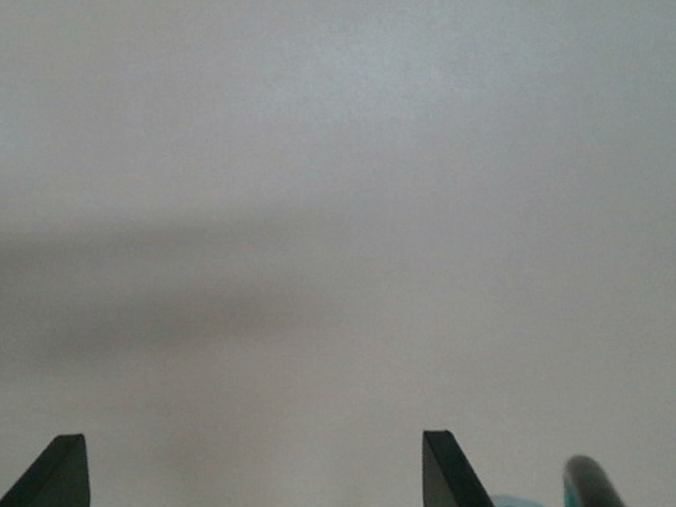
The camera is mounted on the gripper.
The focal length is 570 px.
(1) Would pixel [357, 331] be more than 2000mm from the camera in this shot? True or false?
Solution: False
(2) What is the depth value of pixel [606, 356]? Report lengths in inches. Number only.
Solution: 25.9
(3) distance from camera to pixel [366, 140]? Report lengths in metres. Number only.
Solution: 0.589
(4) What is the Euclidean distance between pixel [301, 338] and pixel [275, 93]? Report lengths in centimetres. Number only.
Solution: 26.5
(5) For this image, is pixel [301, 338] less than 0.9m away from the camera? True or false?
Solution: True
